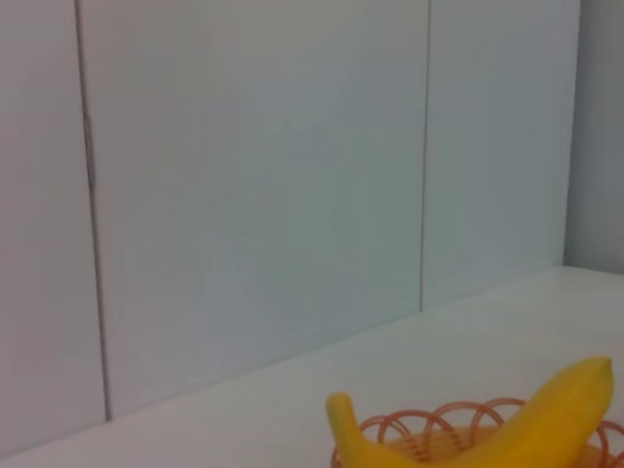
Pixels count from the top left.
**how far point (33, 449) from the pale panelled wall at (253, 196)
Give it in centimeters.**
About 25.5 centimeters.

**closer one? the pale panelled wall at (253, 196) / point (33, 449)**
Point (33, 449).

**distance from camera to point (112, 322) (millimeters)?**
About 448 millimeters.

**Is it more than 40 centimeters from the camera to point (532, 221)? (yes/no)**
Yes.

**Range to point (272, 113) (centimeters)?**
About 51.6 centimeters.

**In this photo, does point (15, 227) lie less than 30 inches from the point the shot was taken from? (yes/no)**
Yes.

